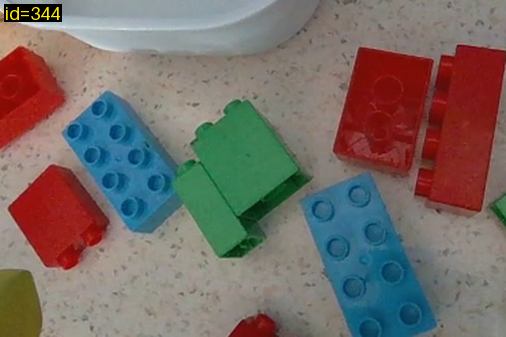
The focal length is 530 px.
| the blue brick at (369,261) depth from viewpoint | 208 mm. |
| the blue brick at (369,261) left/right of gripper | Right. |
